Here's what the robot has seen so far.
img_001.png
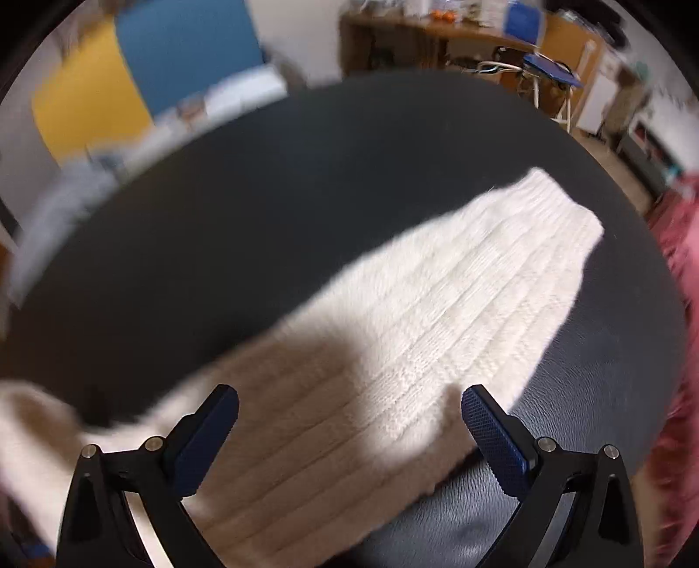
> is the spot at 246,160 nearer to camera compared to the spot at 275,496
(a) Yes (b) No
b
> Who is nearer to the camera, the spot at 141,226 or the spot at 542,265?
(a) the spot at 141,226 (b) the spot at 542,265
b
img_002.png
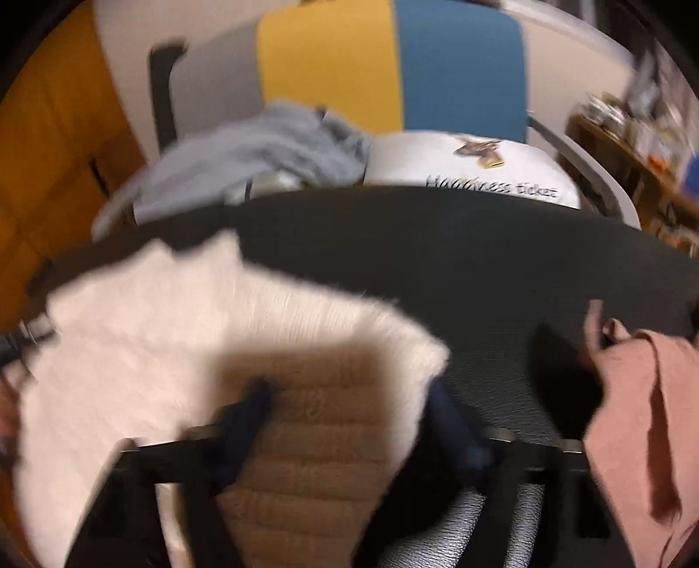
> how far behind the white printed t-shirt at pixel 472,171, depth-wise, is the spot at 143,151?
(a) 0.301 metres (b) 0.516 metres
b
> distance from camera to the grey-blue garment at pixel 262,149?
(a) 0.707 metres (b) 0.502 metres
b
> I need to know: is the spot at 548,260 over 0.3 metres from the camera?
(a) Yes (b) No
b
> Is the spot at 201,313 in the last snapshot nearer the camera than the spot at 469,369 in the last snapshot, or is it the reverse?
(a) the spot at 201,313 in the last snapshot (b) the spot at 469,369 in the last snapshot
b
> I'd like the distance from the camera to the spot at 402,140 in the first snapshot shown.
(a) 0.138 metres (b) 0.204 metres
b
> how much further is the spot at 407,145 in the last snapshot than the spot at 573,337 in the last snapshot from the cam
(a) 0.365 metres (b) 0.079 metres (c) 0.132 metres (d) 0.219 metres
a
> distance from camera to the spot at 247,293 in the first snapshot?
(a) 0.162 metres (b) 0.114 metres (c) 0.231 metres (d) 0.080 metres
a
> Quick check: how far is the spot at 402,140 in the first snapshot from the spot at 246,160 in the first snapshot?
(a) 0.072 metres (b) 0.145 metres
b
